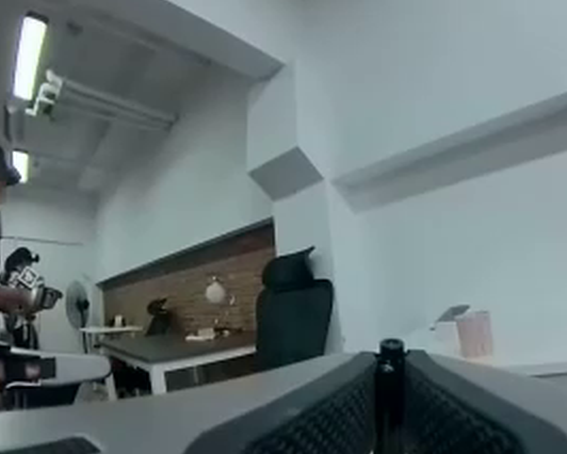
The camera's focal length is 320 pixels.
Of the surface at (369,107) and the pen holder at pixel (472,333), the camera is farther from the surface at (369,107).
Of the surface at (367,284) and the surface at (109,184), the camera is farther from the surface at (109,184).
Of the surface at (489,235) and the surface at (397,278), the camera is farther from the surface at (397,278).
